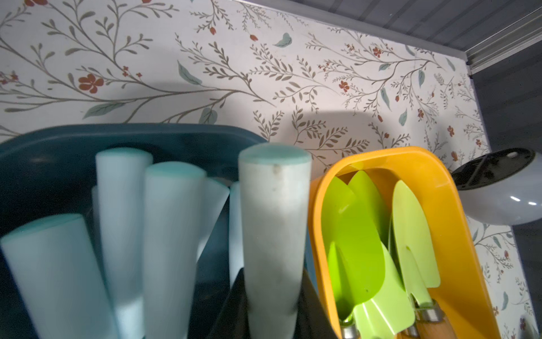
**Question:** How far must you still advance to be level with the blue box at (88, 138)? Answer in a sentence.
**Answer:** Depth-wise, along the approach, the blue box at (88, 138) lies in front of the fingers by 2.8 centimeters.

**Question:** How far to the side of the end effector does the blue box at (88, 138) lie? Answer in a sentence.
**Answer:** Measured sideways from the fingers, the position of the blue box at (88, 138) is 9.0 centimeters left.

**Question:** Looking at the wrist camera feed, what's the up/down separation between the blue box at (88, 138) and the gripper's pointing line? Answer in a sentence.
**Answer:** Seen from the wrist camera, the blue box at (88, 138) sits off the gripper axis vertically, at 5.8 centimeters up.

